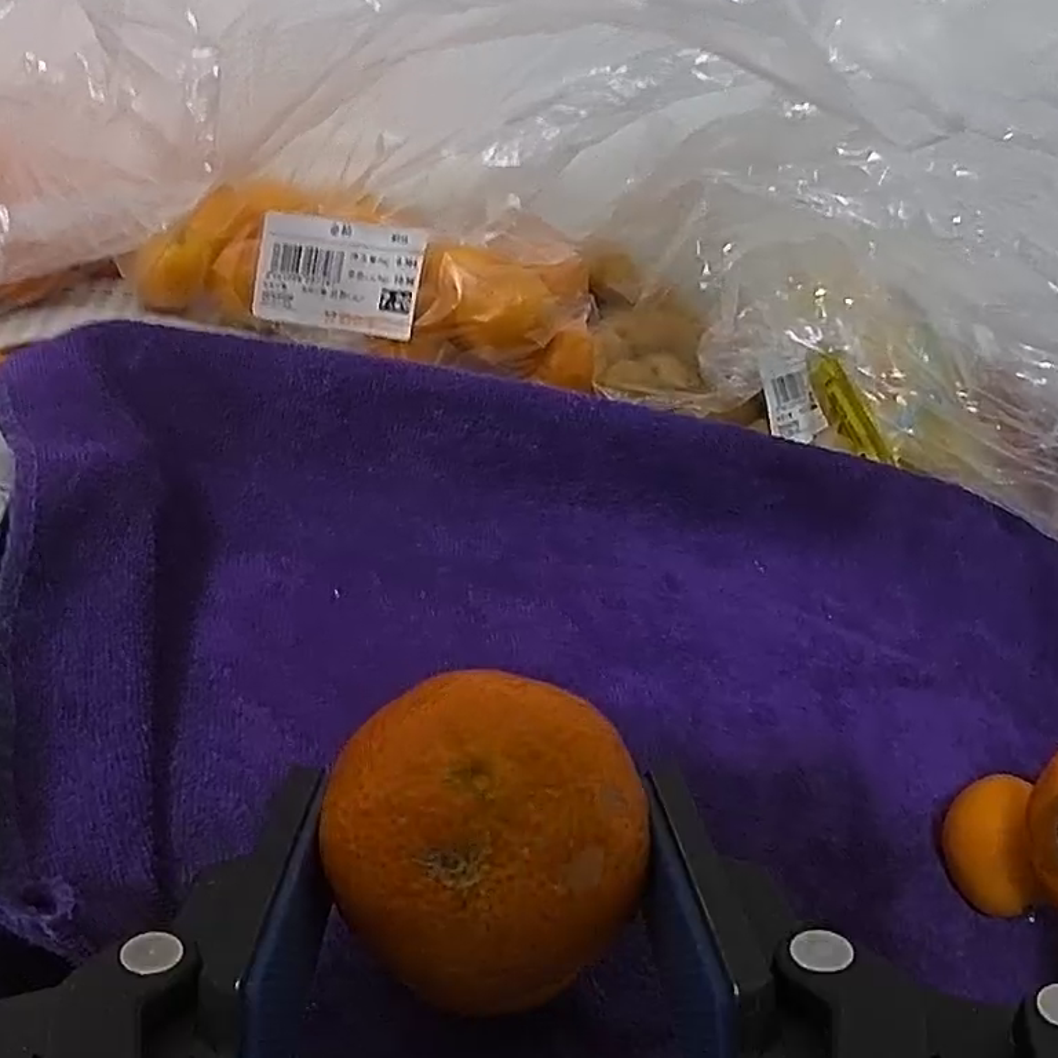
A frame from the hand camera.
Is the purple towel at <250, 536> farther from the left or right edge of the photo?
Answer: Right.
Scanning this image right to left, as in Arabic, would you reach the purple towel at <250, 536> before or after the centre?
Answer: After.
